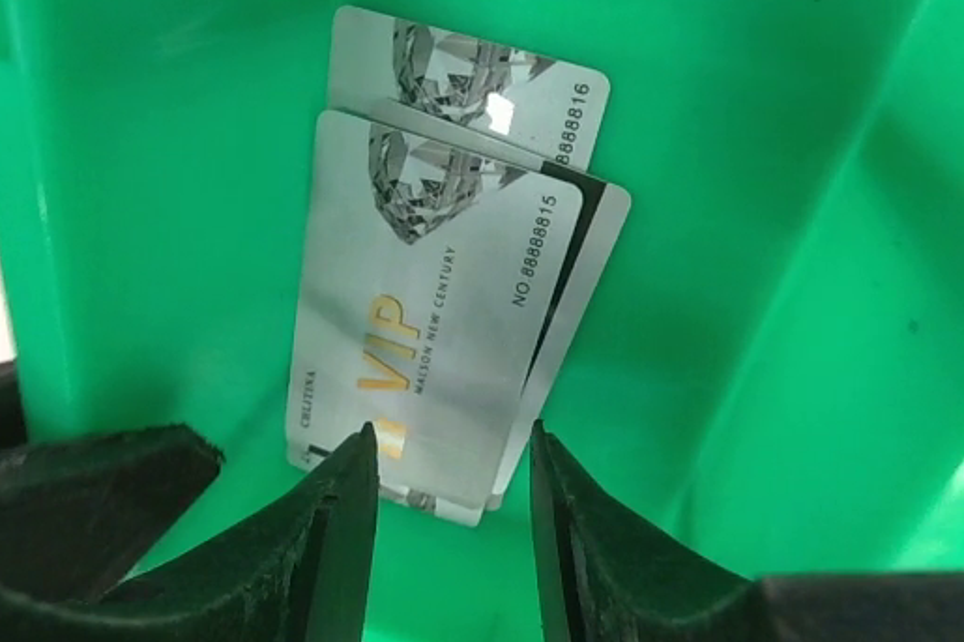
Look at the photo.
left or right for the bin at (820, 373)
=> From what I can see, right.
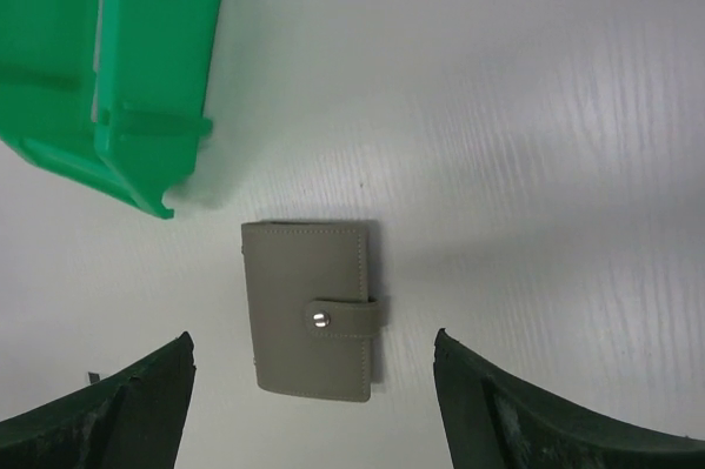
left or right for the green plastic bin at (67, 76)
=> From what I can see, left.
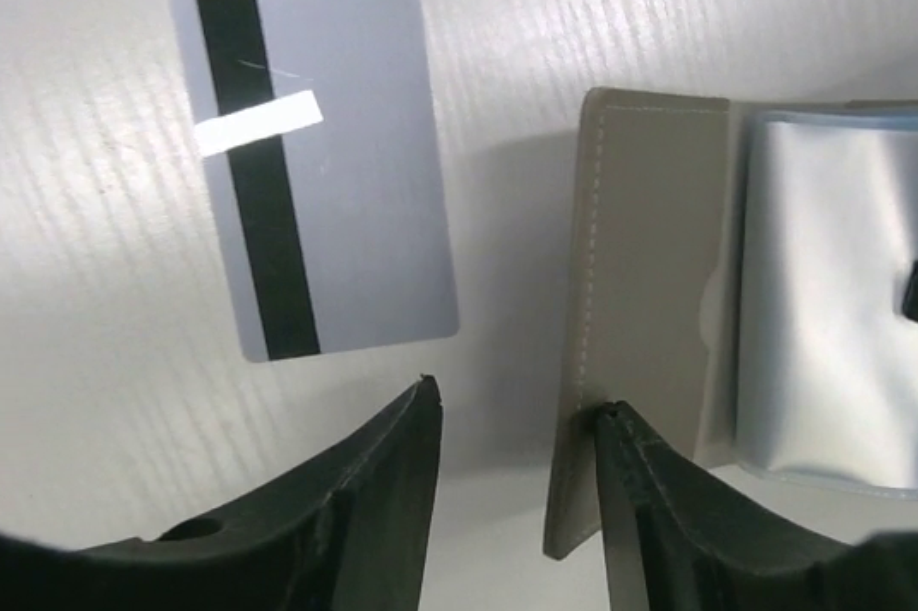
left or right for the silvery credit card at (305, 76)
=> From what I can see, left.
